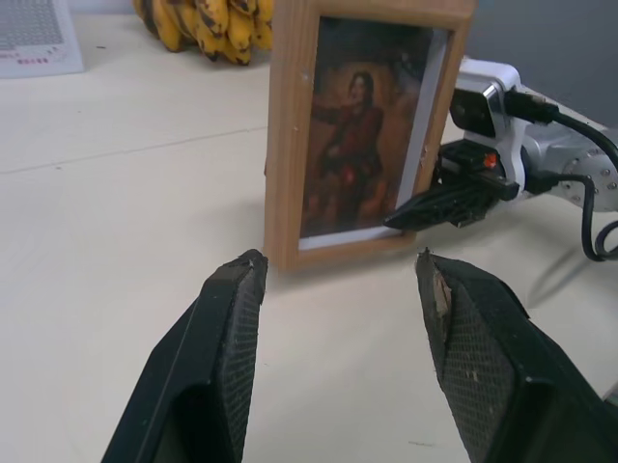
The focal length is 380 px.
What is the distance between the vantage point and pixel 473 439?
71mm

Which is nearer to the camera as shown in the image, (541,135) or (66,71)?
(541,135)

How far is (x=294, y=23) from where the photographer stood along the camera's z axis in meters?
0.178

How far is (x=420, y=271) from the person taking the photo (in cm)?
10.3

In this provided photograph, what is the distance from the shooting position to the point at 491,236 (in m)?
0.348

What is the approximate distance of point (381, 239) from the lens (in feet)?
0.909

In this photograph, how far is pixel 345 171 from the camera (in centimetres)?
24.4

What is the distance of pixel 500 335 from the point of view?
0.064 m

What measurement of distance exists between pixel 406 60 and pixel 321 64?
2.24 inches

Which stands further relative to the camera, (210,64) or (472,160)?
(210,64)

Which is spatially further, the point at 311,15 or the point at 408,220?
the point at 408,220

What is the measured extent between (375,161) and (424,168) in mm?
36

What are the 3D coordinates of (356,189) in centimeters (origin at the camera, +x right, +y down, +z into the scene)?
(3.2, -2.9, 25.5)

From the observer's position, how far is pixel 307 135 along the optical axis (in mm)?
213

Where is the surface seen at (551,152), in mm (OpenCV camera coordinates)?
(185, -61, 287)

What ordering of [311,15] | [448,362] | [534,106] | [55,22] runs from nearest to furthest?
[448,362] → [311,15] → [534,106] → [55,22]

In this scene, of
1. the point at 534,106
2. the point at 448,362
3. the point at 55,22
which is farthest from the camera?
the point at 55,22

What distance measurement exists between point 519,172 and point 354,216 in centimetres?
13.0

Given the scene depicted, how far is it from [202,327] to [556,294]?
0.329 m

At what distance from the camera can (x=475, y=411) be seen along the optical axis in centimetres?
7.0

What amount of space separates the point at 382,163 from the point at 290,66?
0.313 feet

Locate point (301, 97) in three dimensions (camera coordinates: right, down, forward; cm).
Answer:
(-0.4, -7.0, 19.9)

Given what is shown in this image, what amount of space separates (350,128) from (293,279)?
117mm
